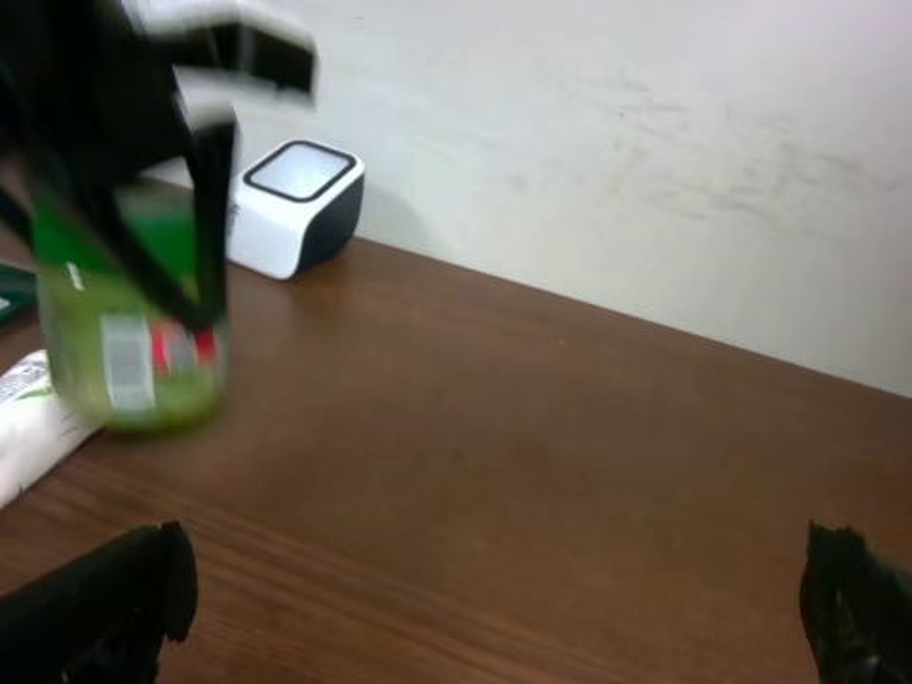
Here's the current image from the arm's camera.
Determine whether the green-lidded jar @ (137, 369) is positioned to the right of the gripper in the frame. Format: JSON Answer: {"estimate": false}
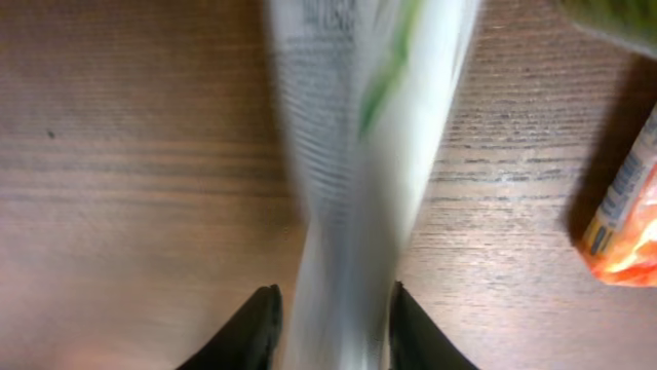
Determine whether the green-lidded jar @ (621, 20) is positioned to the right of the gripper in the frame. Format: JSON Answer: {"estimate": true}
